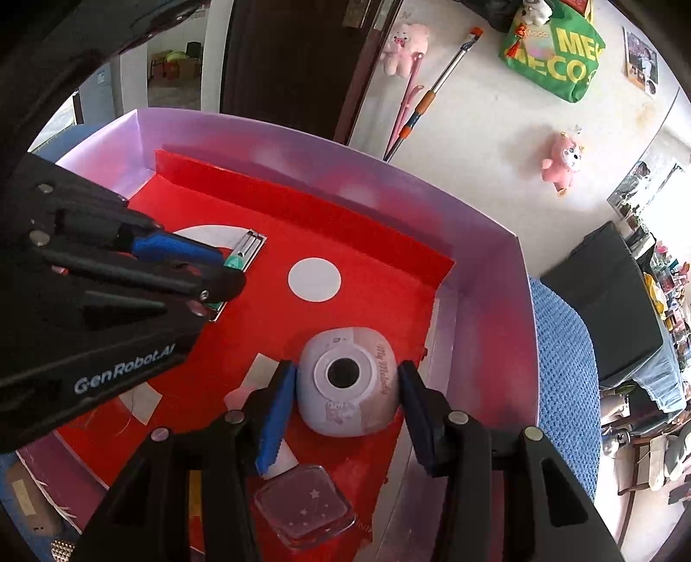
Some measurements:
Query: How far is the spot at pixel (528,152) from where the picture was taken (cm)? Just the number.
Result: 73.7
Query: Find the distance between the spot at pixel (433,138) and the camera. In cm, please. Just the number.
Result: 86.6
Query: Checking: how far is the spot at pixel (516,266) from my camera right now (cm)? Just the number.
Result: 12.5
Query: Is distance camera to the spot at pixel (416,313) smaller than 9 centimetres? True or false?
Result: False.
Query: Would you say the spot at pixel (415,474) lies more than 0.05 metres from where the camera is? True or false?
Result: True.
